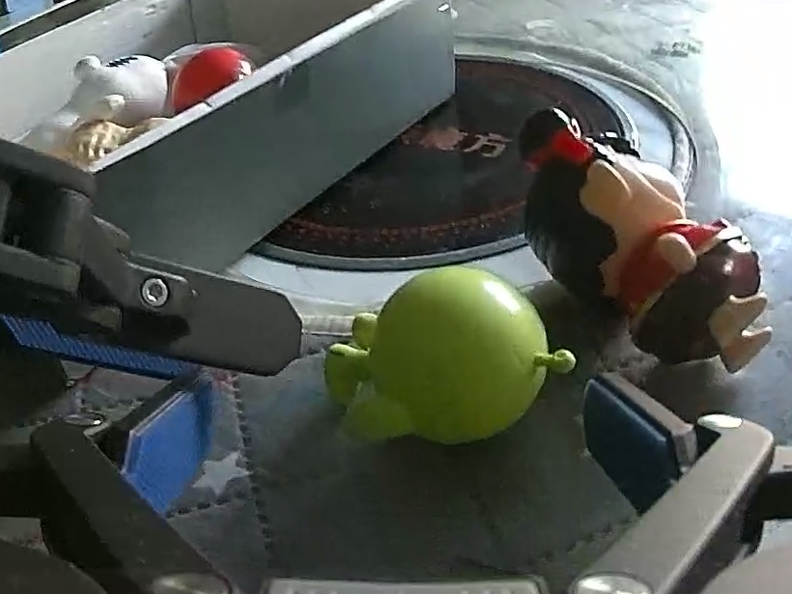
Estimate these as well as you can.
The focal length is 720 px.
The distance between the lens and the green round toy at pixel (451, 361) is 18.4cm.
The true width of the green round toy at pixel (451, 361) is 6.1cm.
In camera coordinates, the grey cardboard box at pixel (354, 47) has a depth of 32.1cm.
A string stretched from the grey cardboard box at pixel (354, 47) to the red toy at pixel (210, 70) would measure 8.1cm.
